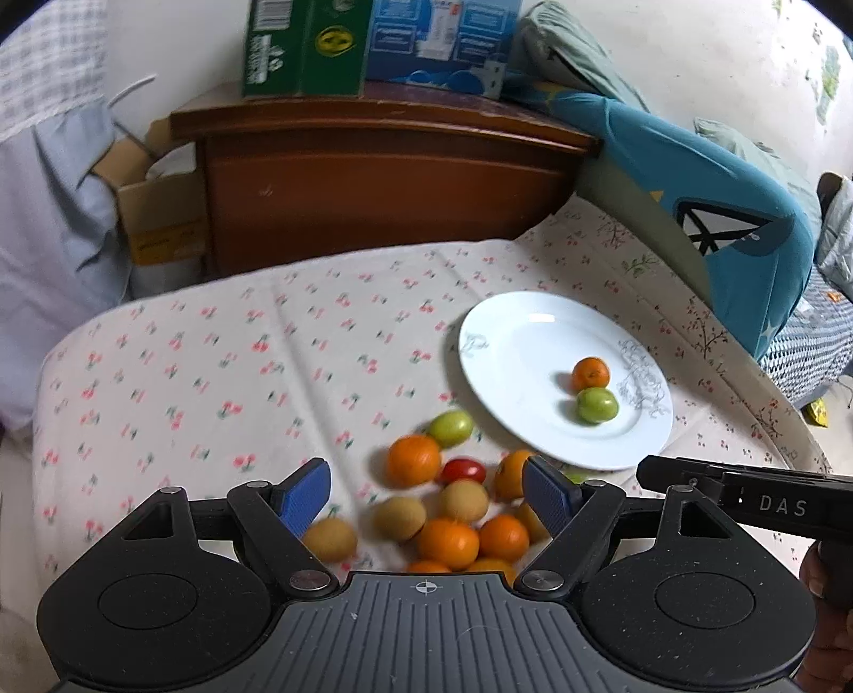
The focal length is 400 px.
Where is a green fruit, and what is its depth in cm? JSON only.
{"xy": [596, 404], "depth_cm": 28.5}
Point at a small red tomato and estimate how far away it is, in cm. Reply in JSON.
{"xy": [463, 470], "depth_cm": 23.7}
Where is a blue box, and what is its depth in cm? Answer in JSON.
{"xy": [442, 37], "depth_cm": 45.5}
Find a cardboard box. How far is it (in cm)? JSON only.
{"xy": [155, 214], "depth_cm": 42.0}
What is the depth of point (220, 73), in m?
0.516
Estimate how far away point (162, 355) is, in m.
0.271
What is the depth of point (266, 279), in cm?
35.4
